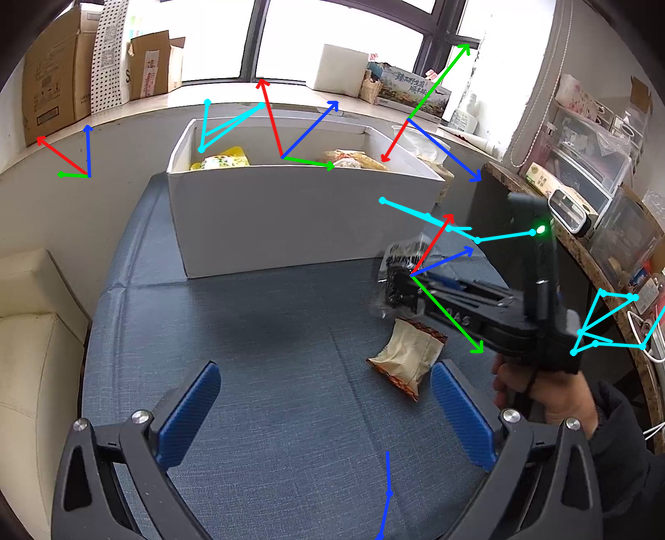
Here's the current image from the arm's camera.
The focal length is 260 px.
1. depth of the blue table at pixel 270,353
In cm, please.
21.0 cm or so.
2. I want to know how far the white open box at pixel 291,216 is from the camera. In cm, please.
That's 22.9 cm.
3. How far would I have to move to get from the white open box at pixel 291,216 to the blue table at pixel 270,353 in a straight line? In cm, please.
About 12.4 cm, straight-line.
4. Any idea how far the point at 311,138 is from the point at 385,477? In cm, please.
I'd say 44.1 cm.
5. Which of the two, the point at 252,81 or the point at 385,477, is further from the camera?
It would be the point at 252,81.
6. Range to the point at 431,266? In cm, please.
The depth is 33.8 cm.
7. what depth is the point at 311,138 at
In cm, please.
Looks like 35.7 cm.
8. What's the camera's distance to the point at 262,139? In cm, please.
I'd say 33.2 cm.
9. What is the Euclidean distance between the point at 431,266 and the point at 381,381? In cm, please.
Close to 19.5 cm.
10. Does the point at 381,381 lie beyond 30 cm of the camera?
no
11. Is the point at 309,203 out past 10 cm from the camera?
yes
